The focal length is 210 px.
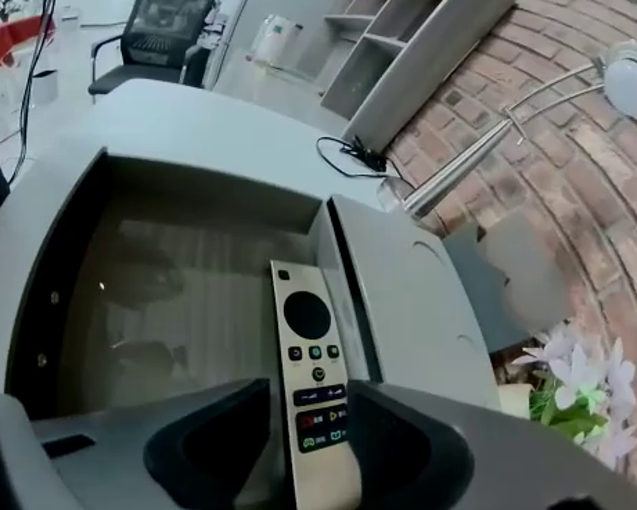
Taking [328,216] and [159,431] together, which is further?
[328,216]

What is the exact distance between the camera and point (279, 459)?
80 millimetres

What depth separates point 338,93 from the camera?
630 millimetres

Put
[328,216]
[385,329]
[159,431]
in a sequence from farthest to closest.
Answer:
[328,216], [385,329], [159,431]

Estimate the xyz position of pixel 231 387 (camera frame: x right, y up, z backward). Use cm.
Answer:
(-3.7, -5.7, -7.5)

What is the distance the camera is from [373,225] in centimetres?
19.1

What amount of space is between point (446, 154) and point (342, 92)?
17.05 inches

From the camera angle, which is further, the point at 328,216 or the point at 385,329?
the point at 328,216

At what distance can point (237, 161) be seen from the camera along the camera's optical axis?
8.87 inches

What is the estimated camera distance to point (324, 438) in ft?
0.29

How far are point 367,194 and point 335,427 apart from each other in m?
0.33

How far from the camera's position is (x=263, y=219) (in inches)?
7.07

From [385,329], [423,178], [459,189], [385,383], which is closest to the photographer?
[385,383]

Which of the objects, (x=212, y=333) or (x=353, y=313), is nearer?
(x=212, y=333)

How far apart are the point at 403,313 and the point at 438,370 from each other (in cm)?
5.2

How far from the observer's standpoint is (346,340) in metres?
0.13

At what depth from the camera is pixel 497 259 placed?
0.816 feet

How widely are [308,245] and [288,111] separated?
1.474 feet

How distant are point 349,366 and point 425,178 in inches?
19.02

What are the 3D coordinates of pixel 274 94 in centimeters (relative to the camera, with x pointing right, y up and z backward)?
(-11.4, 45.3, -51.7)

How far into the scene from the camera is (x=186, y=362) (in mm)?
93

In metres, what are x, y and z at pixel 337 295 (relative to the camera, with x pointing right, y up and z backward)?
(0.013, -0.029, -0.146)

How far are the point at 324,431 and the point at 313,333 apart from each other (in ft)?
0.19
